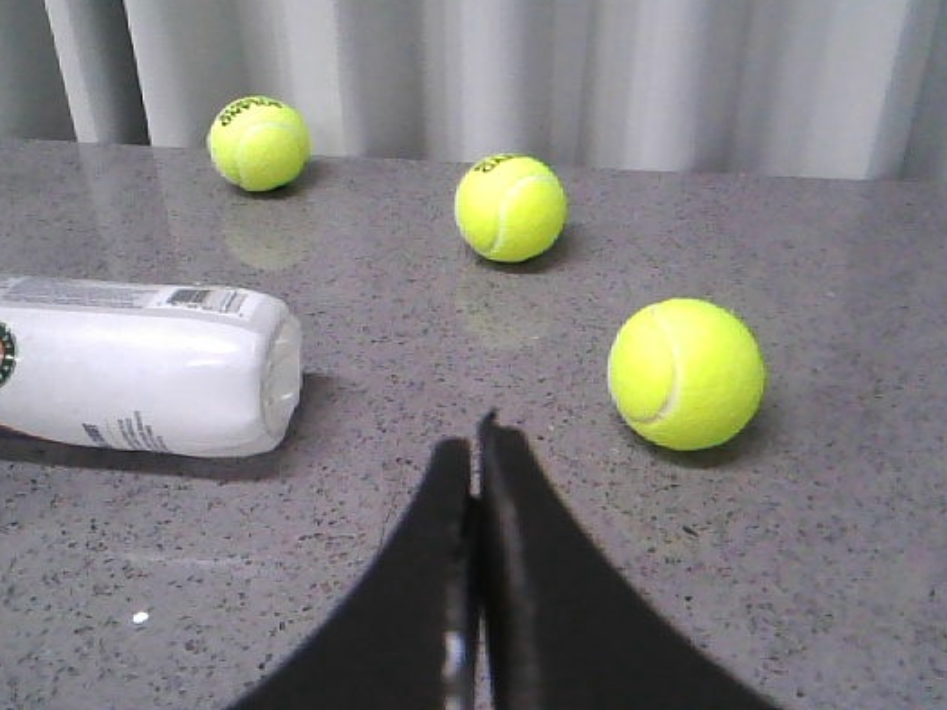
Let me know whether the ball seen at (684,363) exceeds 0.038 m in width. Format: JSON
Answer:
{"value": true}
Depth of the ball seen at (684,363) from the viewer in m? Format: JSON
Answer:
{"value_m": 0.37}
